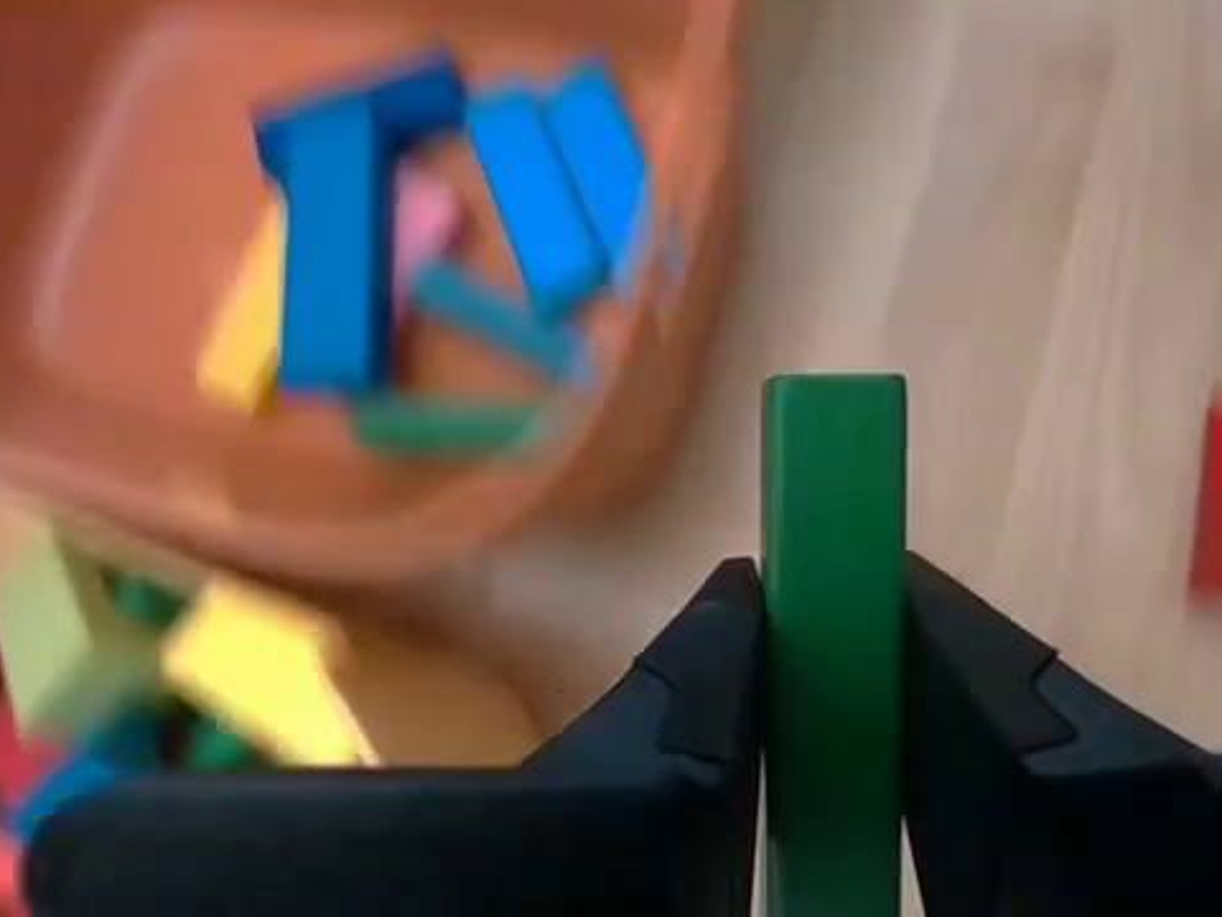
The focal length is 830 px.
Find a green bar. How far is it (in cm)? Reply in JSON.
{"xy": [400, 424], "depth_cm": 24.4}
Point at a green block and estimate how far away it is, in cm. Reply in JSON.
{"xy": [77, 653], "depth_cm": 21.5}
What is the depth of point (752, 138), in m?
0.266
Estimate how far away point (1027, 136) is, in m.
0.254
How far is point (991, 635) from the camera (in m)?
0.080
